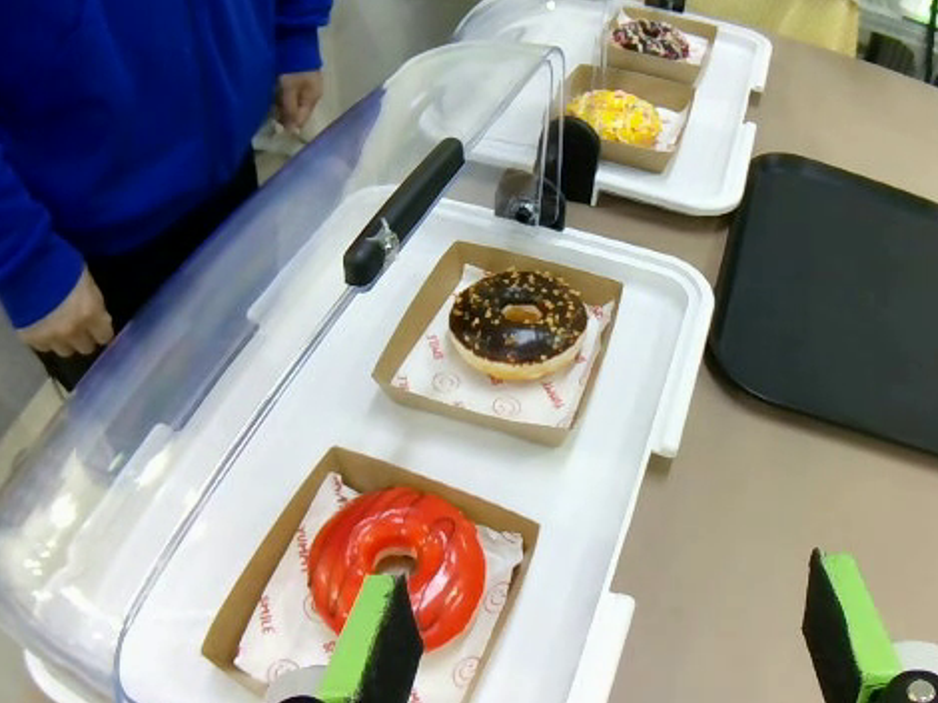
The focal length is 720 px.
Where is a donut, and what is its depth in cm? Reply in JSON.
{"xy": [392, 522], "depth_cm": 36.2}
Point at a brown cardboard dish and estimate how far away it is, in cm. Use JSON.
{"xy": [362, 472], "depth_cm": 40.0}
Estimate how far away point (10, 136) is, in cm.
45.7
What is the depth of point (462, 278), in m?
0.529
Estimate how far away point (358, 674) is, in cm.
10.2
